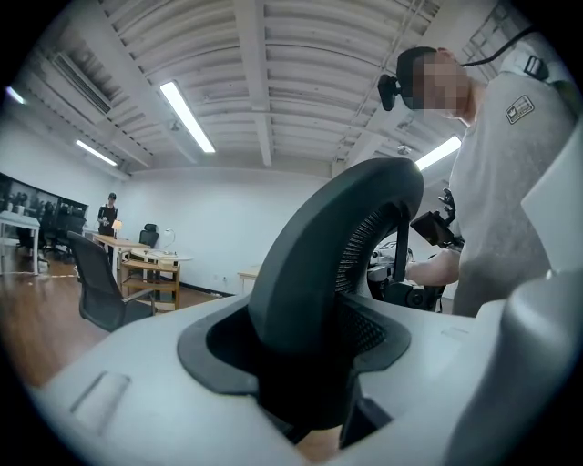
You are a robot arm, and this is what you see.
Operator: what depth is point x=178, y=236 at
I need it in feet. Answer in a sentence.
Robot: The distance between the lens and point x=178, y=236 is 7.7ft.
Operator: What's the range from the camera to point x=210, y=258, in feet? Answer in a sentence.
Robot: The camera depth at point x=210, y=258 is 7.7ft.
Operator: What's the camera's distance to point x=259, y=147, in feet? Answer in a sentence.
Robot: The range from the camera to point x=259, y=147 is 7.9ft.
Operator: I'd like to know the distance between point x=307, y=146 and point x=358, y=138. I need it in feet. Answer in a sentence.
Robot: The distance from point x=307, y=146 to point x=358, y=138 is 3.0ft.
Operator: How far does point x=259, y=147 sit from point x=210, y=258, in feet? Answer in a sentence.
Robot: From point x=210, y=258 to point x=259, y=147 it is 7.7ft.
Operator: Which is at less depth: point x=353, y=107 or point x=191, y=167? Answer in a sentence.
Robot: The nearer to the camera, of point x=353, y=107 and point x=191, y=167, is point x=353, y=107.
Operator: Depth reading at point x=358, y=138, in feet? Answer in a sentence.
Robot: The distance between the lens and point x=358, y=138 is 6.2ft.
